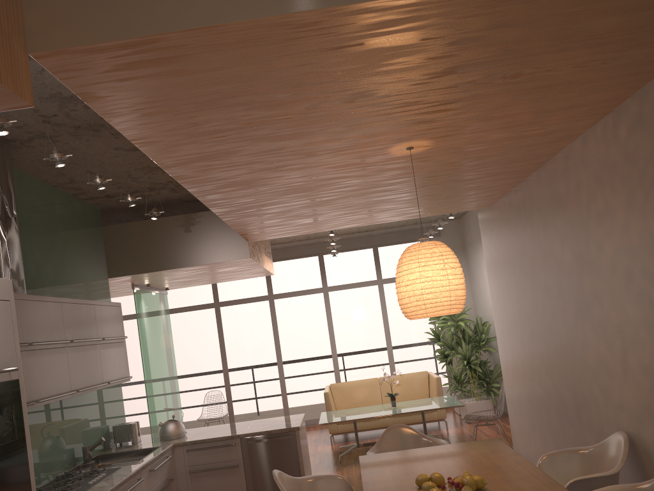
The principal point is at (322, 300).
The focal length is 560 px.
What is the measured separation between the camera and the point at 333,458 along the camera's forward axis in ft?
25.0

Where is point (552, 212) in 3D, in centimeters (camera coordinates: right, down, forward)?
(176, -67, 432)

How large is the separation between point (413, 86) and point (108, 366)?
3.61 m

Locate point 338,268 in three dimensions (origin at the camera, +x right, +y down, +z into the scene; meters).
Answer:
(0.30, -0.58, 10.44)

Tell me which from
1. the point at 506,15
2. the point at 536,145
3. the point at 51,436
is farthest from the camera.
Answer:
the point at 51,436

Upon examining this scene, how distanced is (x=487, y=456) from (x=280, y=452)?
86.3 inches

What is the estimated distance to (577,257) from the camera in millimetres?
3977

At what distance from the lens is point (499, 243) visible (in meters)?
5.77

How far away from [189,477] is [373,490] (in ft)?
8.50

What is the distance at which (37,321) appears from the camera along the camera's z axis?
12.6 ft

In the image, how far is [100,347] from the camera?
477 cm

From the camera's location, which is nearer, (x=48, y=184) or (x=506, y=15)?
(x=506, y=15)

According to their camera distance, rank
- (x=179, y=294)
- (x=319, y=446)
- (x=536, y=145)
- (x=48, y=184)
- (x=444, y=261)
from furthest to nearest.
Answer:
1. (x=179, y=294)
2. (x=319, y=446)
3. (x=48, y=184)
4. (x=536, y=145)
5. (x=444, y=261)

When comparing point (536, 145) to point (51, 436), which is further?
point (51, 436)

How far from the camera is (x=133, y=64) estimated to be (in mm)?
1969

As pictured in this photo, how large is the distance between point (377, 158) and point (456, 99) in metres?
0.88

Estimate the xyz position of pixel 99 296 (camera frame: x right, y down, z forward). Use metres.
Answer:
(-2.30, -0.04, 5.81)

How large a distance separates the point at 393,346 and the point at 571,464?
649 cm

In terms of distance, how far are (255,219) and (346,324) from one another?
5687mm

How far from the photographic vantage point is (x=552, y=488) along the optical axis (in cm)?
289

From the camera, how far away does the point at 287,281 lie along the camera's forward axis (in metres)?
10.5

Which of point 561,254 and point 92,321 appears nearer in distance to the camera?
point 561,254

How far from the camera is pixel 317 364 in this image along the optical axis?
34.1ft
